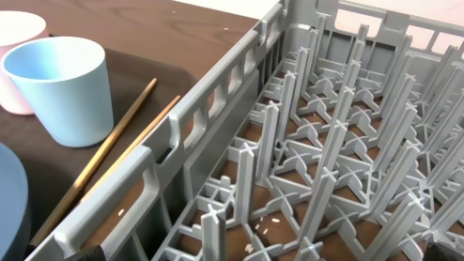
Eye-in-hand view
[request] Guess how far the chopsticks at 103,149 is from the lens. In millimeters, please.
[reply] 289 millimeters.
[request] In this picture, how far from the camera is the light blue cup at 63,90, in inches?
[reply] 9.5 inches.
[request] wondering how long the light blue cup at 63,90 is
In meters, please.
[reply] 0.098 meters.
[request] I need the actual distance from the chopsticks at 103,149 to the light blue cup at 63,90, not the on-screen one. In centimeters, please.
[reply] 6.7 centimeters.
